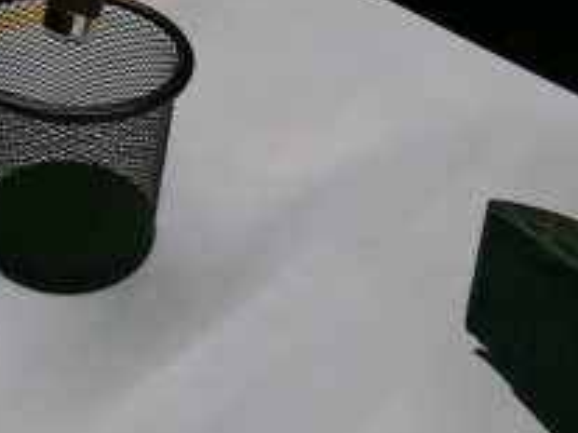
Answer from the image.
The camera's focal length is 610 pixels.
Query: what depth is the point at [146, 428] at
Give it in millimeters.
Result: About 220 millimeters from the camera.
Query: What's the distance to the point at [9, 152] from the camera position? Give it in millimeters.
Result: 199 millimeters.
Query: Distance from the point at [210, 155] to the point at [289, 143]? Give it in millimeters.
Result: approx 52 millimeters
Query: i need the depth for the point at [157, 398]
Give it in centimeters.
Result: 23.1 centimeters from the camera.
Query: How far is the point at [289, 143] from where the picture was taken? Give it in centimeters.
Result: Close to 37.3 centimeters.
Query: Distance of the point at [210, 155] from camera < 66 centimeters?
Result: Yes.
